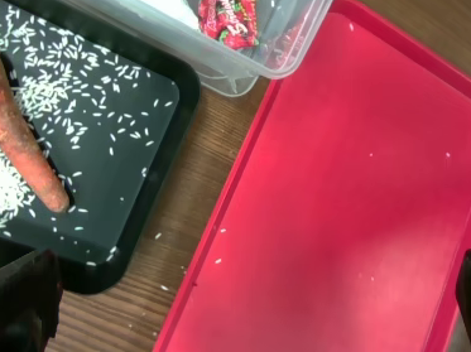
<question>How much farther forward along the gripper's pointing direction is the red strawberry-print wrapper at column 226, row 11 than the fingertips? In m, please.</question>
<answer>0.294 m</answer>
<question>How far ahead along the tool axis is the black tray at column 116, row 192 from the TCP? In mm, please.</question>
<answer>206 mm</answer>
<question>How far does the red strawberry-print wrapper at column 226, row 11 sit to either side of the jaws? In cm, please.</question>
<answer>left 3.1 cm</answer>
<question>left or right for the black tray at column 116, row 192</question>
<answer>left</answer>
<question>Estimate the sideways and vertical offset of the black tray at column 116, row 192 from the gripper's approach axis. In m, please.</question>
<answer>left 0.118 m, down 0.123 m</answer>
